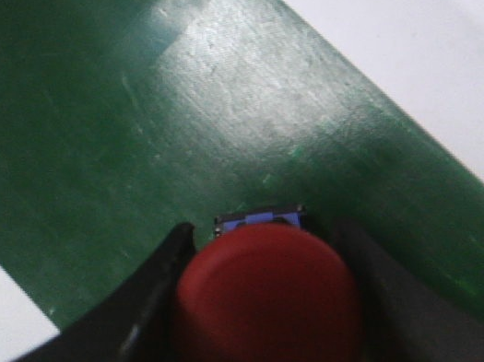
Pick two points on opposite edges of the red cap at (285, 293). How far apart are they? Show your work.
True size: about 3.4 cm
Edge pixels: (176, 293), (357, 293)
Apparent size = 357 - 176 = 181 px
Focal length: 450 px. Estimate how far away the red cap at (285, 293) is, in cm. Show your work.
Distance = focal length * true size / apparent size = 450 * 3.4 / 181 = 8.5 cm
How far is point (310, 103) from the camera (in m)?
0.163
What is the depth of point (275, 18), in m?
0.166
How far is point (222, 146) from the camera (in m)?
0.165
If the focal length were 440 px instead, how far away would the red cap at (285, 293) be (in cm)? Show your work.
Distance = focal length * true size / apparent size = 440 * 3.4 / 181 = 8.3 cm
